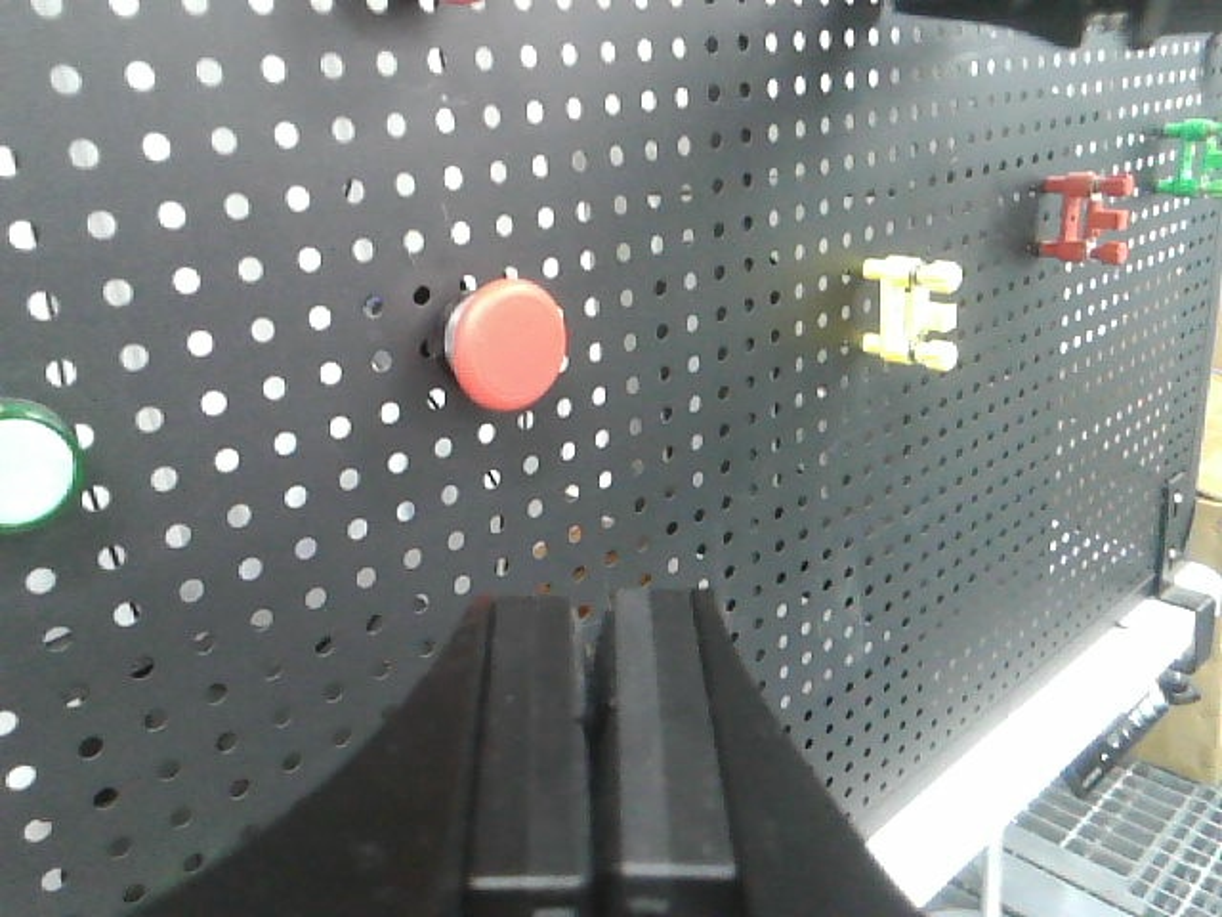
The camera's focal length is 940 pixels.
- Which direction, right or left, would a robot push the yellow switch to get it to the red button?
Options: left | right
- left
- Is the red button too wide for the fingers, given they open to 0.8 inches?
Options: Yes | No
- Yes
